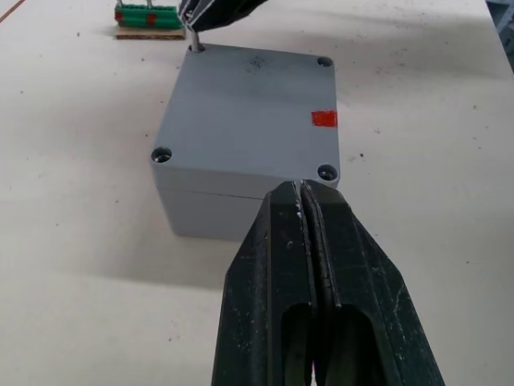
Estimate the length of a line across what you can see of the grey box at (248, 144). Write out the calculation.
True size ≈ 6.9 cm
Opposite edges: (156, 136), (338, 153)
Size in the image = √((338 − 156)² + (153 − 136)²) = 183 px
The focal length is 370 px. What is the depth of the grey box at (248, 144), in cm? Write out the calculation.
Depth = focal length × true size / size in the image = 370 × 6.9 / 183 = 14.0 cm
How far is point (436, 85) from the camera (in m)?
0.262
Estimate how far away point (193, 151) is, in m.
0.133
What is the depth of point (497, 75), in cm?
27.7
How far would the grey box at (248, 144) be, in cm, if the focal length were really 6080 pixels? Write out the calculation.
Depth = focal length × true size / size in the image = 6080 × 6.9 / 183 = 229.2 cm
